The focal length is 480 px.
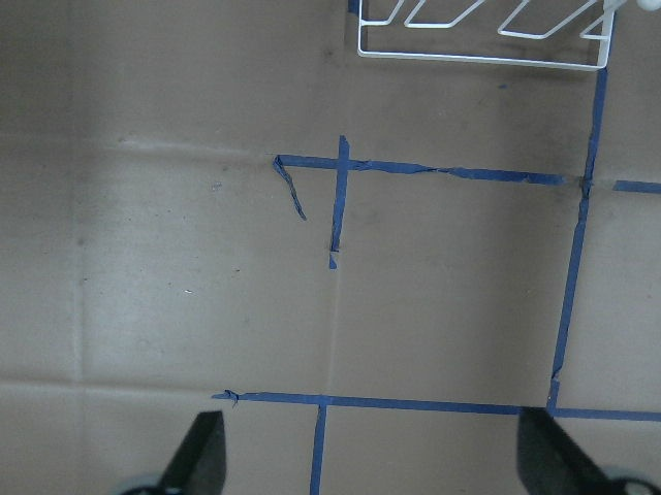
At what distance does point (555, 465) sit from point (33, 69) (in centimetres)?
50.2

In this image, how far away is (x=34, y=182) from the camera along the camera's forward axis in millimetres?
450

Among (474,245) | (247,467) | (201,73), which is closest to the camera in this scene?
(201,73)

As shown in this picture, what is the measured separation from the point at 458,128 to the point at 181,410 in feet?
1.292

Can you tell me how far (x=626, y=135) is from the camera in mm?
461

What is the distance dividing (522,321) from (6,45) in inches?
21.77

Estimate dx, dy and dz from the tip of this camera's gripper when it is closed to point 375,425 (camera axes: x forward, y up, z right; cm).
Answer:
(34.1, -12.8, 3.3)

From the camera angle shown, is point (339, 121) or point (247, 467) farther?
point (247, 467)

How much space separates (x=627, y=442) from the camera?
514mm

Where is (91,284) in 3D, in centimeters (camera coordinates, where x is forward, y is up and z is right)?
(46.7, -3.6, -23.5)

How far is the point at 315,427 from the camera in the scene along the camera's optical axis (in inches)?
19.67

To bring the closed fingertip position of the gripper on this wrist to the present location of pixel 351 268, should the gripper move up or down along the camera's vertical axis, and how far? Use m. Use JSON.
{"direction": "up", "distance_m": 0.037}

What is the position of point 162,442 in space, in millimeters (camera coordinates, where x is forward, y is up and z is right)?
(497, -203, -176)

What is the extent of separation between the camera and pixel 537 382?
499mm

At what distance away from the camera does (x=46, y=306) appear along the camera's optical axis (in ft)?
1.540

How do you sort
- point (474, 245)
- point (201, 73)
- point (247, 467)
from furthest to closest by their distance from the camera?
point (247, 467) → point (474, 245) → point (201, 73)

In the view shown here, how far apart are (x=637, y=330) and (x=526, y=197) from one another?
0.612 feet

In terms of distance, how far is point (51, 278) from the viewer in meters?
0.465

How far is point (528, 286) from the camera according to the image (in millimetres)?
482

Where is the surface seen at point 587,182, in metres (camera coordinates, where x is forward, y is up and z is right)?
(0.467, 0.064, 0.248)

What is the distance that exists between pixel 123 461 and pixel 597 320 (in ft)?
1.677

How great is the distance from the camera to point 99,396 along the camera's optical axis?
1.597 ft

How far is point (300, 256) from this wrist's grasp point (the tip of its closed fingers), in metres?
0.317

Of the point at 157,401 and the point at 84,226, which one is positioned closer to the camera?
the point at 84,226

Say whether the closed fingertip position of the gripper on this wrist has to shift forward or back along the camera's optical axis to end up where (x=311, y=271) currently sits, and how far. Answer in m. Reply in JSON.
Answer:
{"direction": "forward", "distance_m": 0.313}

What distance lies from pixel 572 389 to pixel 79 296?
51.0cm

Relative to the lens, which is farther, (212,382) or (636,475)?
(636,475)
